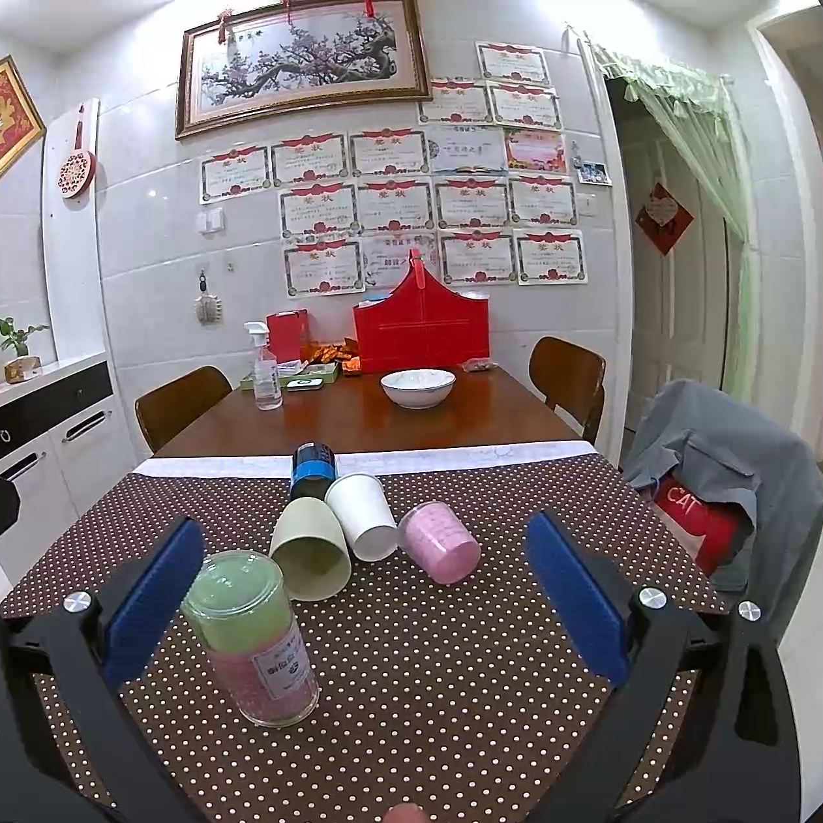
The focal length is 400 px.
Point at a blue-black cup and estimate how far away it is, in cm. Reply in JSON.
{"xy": [314, 470], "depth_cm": 50.2}
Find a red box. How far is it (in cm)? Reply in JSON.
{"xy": [422, 327], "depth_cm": 117.5}
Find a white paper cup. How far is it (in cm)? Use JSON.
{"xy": [363, 516], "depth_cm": 40.9}
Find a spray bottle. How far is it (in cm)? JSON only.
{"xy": [265, 369], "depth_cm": 95.9}
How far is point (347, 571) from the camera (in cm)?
35.9
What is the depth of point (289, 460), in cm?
67.0
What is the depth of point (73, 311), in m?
1.391
